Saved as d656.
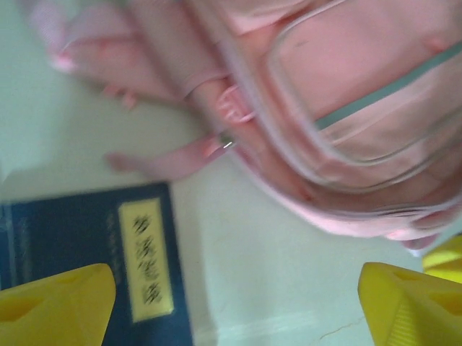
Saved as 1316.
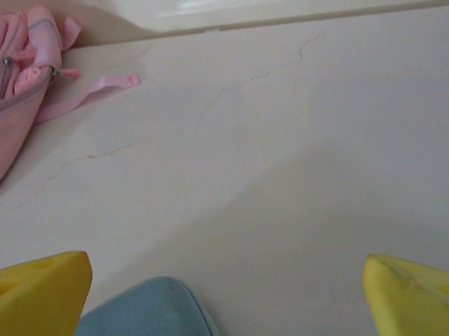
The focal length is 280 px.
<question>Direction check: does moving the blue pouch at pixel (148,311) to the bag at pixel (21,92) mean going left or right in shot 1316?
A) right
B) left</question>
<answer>B) left</answer>
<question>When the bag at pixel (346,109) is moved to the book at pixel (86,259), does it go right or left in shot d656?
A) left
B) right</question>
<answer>A) left</answer>
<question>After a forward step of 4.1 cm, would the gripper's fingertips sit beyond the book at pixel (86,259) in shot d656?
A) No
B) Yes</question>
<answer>A) No</answer>
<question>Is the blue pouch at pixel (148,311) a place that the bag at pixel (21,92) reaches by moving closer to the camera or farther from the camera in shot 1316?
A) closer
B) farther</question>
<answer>A) closer</answer>
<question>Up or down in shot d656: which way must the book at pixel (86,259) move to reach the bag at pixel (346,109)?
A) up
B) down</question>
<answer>A) up</answer>
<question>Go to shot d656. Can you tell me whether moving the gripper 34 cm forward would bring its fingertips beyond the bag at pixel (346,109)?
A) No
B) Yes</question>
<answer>B) Yes</answer>
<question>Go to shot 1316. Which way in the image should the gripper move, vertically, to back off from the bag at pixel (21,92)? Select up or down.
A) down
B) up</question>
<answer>A) down</answer>
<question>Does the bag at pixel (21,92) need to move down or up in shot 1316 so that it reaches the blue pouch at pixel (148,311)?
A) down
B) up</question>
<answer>A) down</answer>
